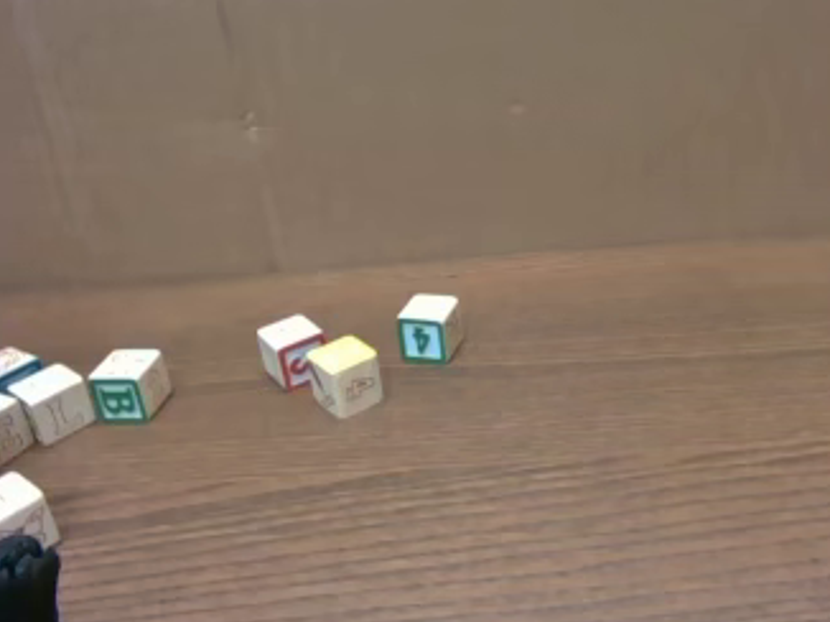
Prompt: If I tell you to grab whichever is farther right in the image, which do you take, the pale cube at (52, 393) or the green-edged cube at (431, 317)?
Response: the green-edged cube

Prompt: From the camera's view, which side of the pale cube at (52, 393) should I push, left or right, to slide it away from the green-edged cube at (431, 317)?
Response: right

